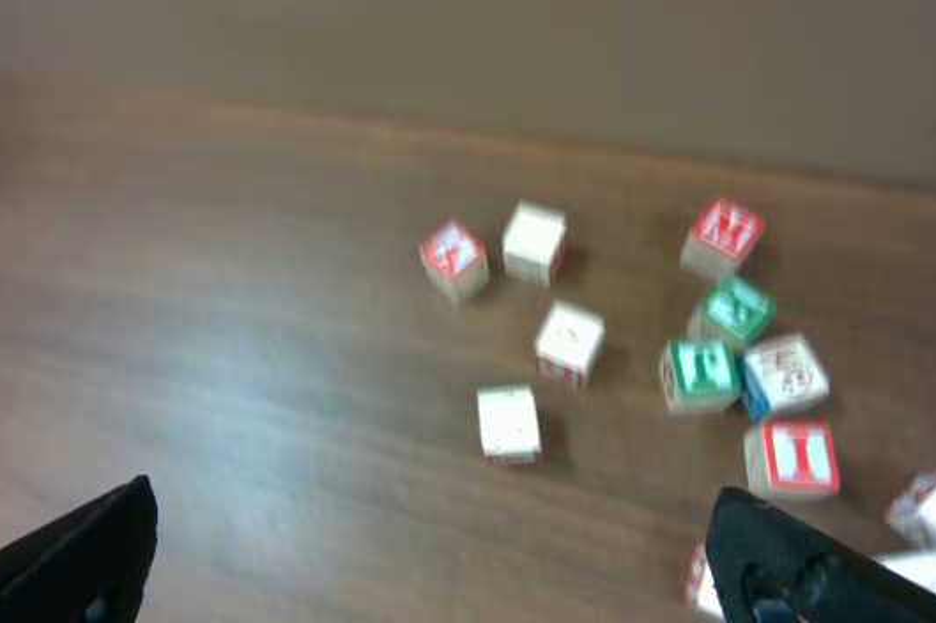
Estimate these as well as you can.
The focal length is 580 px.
### Looking at the picture, what's the actual width of the pale red-edged cube seen at (x=455, y=259), in centimetres?
roughly 4.5 cm

### I want to know how far the green-faced cube seen at (x=733, y=314) is from the pale red-edged cube seen at (x=455, y=259). (in centimetres)
roughly 15.7 cm

